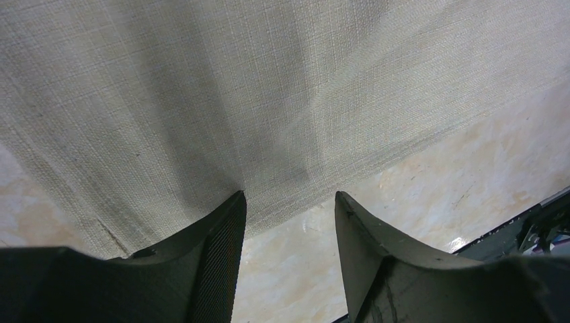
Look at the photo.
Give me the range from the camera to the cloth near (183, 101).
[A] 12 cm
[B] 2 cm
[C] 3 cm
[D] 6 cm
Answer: A
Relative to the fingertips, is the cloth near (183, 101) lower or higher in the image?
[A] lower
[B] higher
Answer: B
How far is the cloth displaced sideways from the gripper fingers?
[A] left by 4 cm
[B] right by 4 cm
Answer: A
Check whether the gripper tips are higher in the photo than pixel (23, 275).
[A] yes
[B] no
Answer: A
